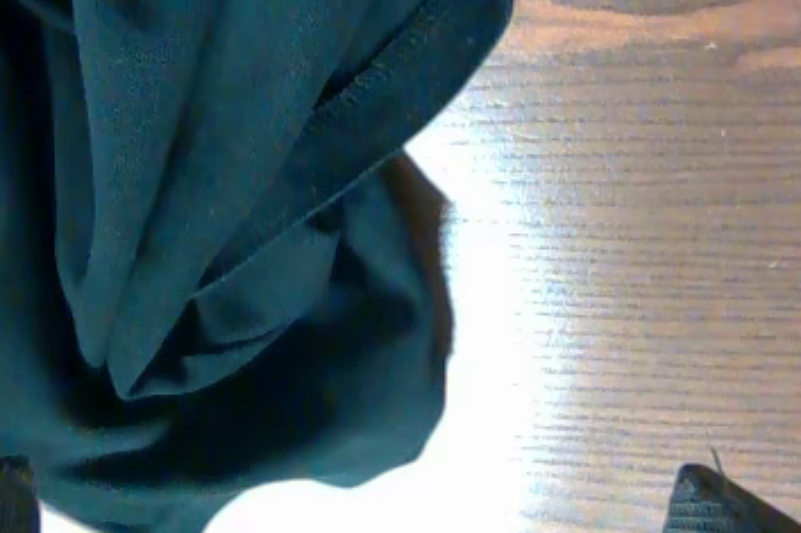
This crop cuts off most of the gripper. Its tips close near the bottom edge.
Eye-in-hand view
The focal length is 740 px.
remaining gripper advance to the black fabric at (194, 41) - 8.5 cm
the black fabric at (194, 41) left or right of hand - left
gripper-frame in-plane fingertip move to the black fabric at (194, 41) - left by 3.3 cm and up by 4.7 cm
